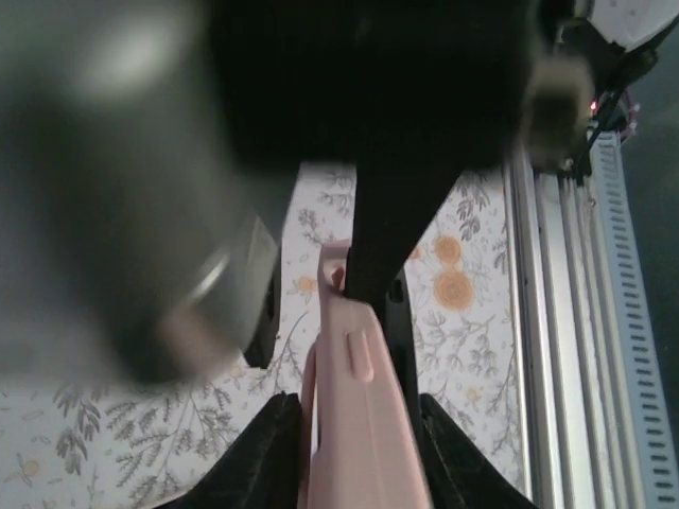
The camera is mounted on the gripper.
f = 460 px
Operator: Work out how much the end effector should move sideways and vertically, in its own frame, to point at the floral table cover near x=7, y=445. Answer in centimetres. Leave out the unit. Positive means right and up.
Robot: [-23.4, -18.1]
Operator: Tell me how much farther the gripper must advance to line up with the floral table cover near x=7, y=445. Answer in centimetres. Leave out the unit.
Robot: 15.3
